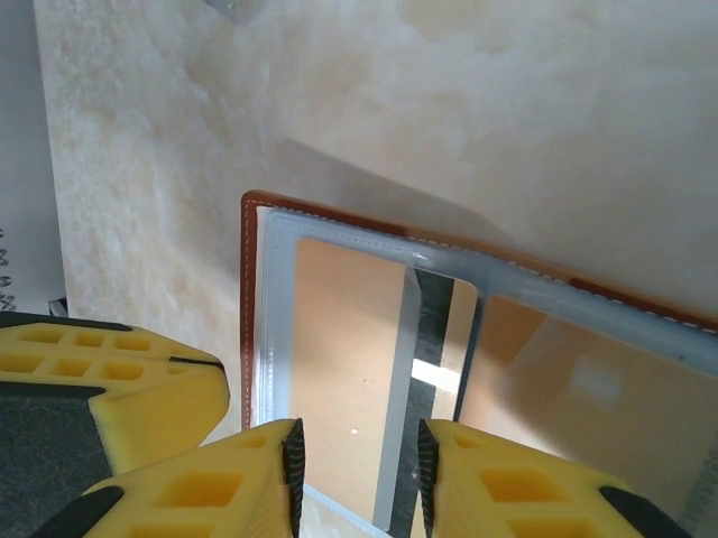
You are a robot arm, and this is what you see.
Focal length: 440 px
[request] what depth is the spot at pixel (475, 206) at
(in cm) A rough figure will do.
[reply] 11 cm
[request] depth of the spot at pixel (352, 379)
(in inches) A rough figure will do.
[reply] 5 in
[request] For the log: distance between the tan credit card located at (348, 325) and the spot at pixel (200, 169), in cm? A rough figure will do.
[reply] 13 cm
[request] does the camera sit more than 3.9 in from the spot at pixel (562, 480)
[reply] No
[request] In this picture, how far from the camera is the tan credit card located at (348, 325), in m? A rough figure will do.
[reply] 0.13 m
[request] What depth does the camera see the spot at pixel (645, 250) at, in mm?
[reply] 85 mm
